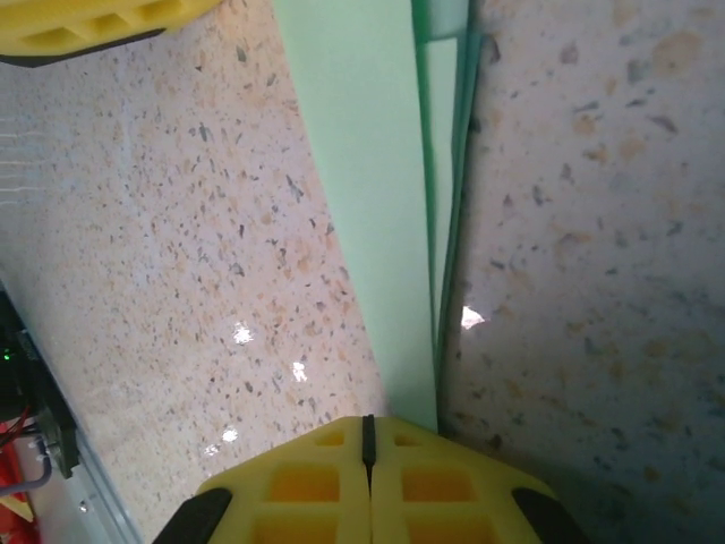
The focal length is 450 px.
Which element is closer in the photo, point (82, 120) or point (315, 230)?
point (315, 230)

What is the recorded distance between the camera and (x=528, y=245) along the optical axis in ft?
0.217

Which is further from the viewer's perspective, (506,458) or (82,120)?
(82,120)

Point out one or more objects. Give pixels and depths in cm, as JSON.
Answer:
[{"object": "sheet", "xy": [363, 193], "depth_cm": 7.8}]

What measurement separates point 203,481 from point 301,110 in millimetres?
155

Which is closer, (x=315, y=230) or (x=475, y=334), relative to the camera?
(x=475, y=334)

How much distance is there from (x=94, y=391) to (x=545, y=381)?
284 mm

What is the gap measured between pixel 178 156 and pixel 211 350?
6.2 centimetres

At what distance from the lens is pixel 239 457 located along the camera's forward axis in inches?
5.88

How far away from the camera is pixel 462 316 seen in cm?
7.7

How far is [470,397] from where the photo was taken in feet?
0.259

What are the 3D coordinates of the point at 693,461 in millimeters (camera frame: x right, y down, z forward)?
(43, 24, 57)

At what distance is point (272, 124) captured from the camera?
0.100 meters

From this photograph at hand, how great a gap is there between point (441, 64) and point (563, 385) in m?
0.051

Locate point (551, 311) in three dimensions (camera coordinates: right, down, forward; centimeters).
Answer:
(2.8, 0.5, 6.6)

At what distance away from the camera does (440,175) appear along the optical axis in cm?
6.9

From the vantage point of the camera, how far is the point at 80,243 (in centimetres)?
22.2

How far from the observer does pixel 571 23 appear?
0.056 metres
